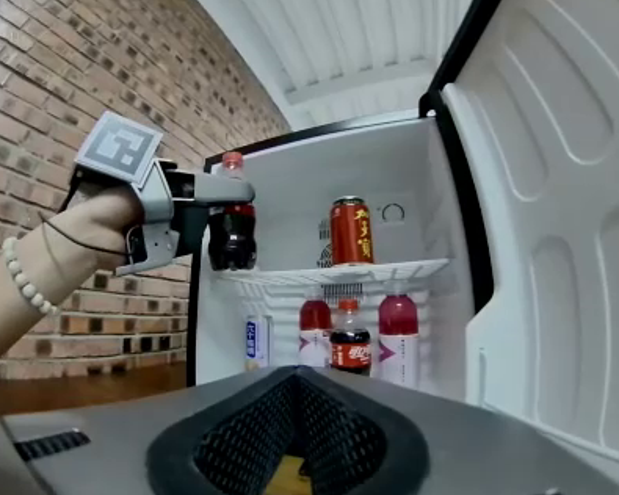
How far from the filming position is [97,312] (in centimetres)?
49.6

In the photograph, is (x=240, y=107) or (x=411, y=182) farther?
(x=240, y=107)

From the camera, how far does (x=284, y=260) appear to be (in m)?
0.541

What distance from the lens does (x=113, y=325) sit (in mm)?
532

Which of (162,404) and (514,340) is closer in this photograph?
(162,404)

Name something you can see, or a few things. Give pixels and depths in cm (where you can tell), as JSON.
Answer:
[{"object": "bottle", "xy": [231, 221], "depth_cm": 27.4}, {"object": "wire shelf", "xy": [343, 274]}]

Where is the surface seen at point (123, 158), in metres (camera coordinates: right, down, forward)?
(-0.169, -0.082, 0.175)

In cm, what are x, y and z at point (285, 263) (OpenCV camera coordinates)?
(-5.4, 3.8, 53.8)

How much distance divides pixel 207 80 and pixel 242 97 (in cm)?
28.4

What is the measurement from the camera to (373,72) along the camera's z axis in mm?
1700

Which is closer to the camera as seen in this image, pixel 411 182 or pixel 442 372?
pixel 442 372

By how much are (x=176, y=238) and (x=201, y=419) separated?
0.674ft

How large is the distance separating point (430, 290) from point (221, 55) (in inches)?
56.65

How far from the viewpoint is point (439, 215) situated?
1.030 feet

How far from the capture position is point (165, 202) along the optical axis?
20.0 cm

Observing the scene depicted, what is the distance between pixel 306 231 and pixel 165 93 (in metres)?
0.784

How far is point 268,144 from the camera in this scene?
1.236ft

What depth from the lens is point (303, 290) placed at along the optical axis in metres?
0.492
